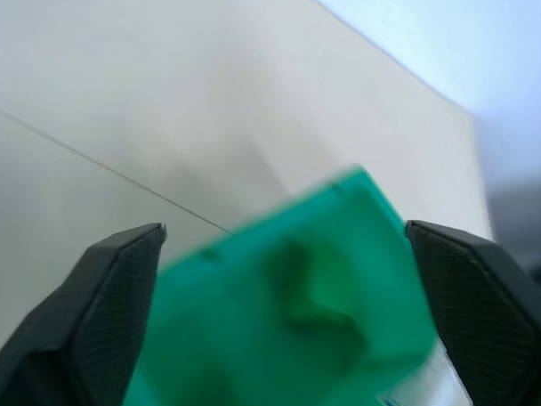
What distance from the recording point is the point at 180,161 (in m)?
0.247

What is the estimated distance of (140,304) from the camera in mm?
82

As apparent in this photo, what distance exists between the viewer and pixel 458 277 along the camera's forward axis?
0.074 metres

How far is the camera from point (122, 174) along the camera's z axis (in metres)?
0.223

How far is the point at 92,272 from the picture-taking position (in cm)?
6.6

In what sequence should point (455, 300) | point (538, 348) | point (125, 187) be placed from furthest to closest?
point (125, 187), point (455, 300), point (538, 348)

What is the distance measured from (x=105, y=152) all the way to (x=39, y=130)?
0.038 m

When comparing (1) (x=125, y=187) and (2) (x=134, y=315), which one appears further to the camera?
(1) (x=125, y=187)

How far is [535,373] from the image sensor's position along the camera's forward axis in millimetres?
57

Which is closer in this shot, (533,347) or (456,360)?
(533,347)

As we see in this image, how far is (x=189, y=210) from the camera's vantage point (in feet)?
0.759

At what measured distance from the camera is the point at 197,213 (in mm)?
233

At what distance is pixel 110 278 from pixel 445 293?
7.2 cm

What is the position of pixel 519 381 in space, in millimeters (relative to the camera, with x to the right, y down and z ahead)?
(43, 31, 60)

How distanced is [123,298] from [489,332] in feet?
0.237

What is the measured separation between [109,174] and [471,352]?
0.211 m

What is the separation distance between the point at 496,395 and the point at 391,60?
1.646 ft

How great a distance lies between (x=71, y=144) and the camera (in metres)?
0.215

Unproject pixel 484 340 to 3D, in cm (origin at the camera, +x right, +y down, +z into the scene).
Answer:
(4.2, 2.7, 6.8)

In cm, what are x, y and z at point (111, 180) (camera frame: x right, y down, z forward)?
(-10.0, -1.4, 21.9)

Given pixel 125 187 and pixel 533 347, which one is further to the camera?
pixel 125 187

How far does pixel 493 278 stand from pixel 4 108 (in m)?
0.252

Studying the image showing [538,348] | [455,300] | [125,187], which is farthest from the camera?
[125,187]
